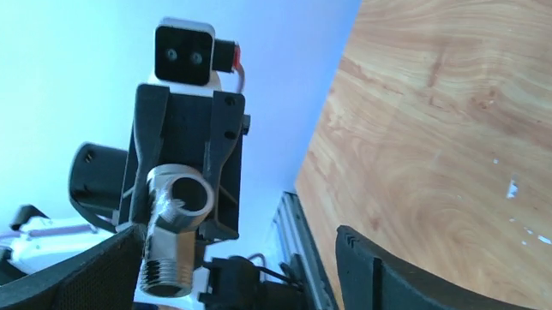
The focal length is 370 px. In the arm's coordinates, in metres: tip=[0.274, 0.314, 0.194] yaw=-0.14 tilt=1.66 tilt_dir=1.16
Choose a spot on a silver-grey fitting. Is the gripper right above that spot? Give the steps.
Silver-grey fitting: at (182, 193)
Where the gripper would land: (240, 234)
Error right in the picture ~ 0.011 m, ignoring height (the point only appears left of the landing spot because of the viewpoint)
Error up in the picture ~ 0.002 m
Picture right, in the arm's axes = (cos(yaw), sin(yaw)) = (cos(-0.14), sin(-0.14)) = (0.990, -0.140)
Picture up, in the arm's axes = (-sin(yaw), cos(yaw)) = (0.140, 0.990)
Move = error right * picture right + error up * picture up = 0.011 * (0.990, -0.140) + 0.002 * (0.140, 0.990) = (0.011, 0.000) m
Goal = tip + move = (0.274, 0.314) + (0.011, 0.000) = (0.285, 0.314) m
Length of the move = sqrt(0.011**2 + 0.000**2) = 0.011 m
Lined up (within 0.02 m)? 0.011 < 0.02, so yes
